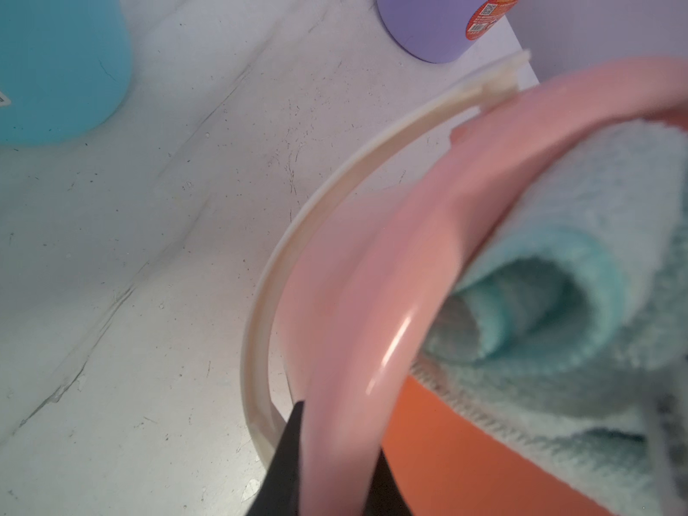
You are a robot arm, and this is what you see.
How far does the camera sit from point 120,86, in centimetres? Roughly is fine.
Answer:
25cm
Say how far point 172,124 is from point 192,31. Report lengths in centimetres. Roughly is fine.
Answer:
11cm
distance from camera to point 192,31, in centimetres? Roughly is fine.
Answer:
31cm
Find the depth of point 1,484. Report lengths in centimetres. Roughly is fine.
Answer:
20cm
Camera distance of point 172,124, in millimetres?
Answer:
282mm
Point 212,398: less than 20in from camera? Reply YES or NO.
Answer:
YES
